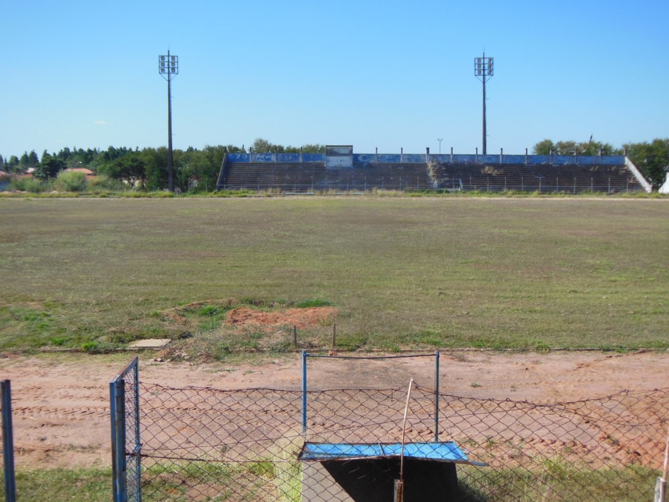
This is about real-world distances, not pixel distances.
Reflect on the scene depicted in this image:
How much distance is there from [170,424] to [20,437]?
1.69 meters

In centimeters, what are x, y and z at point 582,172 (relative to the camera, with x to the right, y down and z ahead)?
(3077, -977, 7812)

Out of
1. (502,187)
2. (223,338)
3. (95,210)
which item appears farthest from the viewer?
(502,187)

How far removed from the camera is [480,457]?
6.82 metres

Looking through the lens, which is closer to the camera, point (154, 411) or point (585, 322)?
point (154, 411)

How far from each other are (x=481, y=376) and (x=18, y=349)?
7996 mm

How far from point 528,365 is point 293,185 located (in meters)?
65.0

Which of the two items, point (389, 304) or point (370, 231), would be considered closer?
point (389, 304)

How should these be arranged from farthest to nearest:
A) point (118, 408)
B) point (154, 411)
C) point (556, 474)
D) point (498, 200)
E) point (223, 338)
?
point (498, 200) → point (223, 338) → point (154, 411) → point (556, 474) → point (118, 408)

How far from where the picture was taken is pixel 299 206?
4816 centimetres

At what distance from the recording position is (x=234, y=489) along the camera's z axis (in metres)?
6.11

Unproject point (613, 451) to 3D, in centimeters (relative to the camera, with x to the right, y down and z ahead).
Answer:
(310, 223, 698)

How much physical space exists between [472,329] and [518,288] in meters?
5.02

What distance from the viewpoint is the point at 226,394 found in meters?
8.77

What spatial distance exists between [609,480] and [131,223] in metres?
32.0

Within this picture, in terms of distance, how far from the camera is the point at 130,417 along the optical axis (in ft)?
19.5

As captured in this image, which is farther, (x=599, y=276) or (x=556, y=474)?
(x=599, y=276)

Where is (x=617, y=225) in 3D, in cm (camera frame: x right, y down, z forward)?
(1556, -138, 3459)

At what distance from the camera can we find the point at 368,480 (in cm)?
532

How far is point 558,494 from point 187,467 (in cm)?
369

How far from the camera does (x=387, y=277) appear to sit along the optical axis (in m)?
18.8

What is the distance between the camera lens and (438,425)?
7.61m

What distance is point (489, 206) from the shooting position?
4781 centimetres
